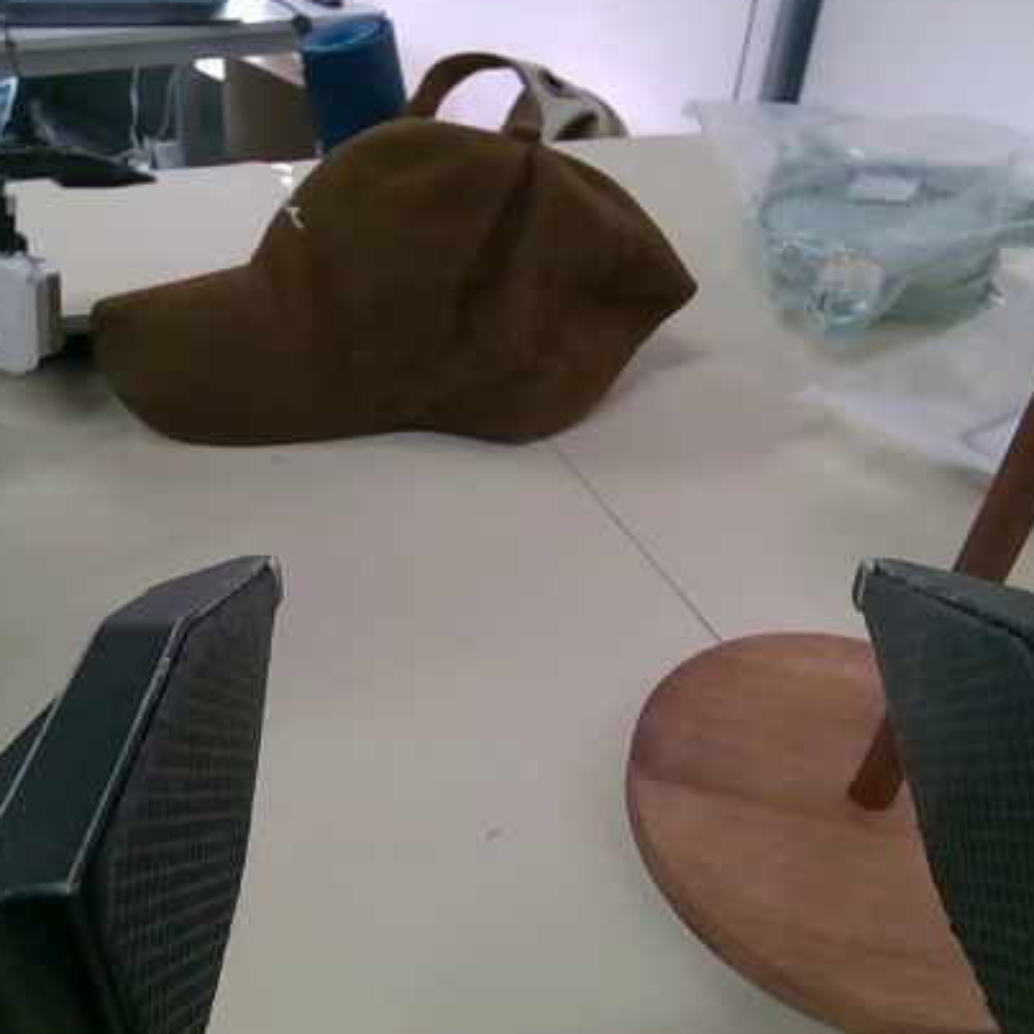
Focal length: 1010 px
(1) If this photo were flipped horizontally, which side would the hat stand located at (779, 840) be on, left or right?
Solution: left
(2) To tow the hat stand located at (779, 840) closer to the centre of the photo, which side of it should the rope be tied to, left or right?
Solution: left
